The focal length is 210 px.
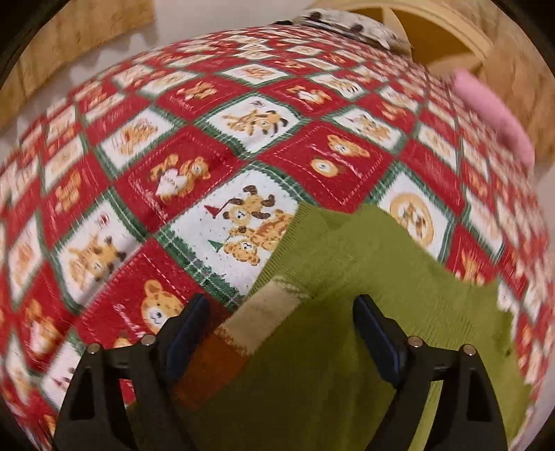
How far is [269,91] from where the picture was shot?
221mm

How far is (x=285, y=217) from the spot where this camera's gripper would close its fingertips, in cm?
5.3

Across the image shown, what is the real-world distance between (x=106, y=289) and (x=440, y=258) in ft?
0.84

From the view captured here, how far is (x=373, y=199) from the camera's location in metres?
0.16

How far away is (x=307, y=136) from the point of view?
0.605 feet

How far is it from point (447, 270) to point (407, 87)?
18.70 inches

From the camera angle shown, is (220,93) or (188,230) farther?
(220,93)

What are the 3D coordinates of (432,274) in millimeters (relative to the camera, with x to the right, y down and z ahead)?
(117, 27, 131)

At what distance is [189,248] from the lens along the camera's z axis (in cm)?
12.6

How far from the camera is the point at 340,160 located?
0.17 meters

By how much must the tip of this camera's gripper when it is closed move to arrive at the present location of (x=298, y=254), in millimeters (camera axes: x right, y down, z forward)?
(10, -27, 0)

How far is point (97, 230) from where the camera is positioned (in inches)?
4.83

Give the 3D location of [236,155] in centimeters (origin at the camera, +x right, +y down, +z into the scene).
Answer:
(-3.5, -6.9, 16.4)

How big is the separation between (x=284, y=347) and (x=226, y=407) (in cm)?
4.7

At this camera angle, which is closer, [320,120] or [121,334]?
[121,334]

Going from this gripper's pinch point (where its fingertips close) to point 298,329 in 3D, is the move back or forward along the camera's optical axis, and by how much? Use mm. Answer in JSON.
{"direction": "back", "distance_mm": 23}

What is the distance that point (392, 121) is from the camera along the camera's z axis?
231mm

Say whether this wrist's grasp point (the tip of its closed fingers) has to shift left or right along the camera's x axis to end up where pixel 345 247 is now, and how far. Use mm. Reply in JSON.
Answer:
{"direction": "right", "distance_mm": 41}

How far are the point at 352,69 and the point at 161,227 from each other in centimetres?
46.2

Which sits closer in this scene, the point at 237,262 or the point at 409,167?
the point at 237,262

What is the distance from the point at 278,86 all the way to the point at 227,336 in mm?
285

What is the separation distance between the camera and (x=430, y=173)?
189 mm

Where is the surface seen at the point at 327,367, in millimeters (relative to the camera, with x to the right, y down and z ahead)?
(25, 68, 96)

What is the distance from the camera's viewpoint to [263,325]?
0.11 m

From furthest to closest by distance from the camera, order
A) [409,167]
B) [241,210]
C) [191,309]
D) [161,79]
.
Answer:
[161,79] → [409,167] → [241,210] → [191,309]

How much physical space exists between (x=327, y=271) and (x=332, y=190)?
0.07 meters

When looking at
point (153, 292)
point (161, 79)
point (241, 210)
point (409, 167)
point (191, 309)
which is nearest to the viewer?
point (191, 309)
